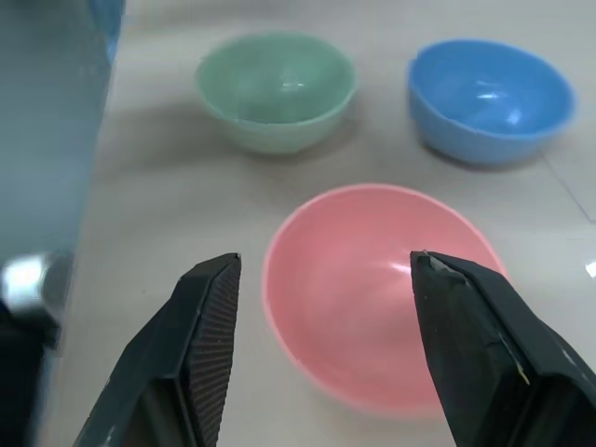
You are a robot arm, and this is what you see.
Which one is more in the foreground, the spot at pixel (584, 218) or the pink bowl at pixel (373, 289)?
the pink bowl at pixel (373, 289)
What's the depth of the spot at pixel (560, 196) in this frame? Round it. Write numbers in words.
thirty centimetres
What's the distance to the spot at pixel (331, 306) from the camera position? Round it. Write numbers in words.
twenty-four centimetres
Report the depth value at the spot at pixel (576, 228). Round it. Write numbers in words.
twenty-eight centimetres
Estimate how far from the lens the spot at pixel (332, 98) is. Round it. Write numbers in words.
thirty-one centimetres
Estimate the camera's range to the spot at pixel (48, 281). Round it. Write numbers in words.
thirty-seven centimetres
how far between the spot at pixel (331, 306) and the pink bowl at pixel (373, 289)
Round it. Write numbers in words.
three centimetres
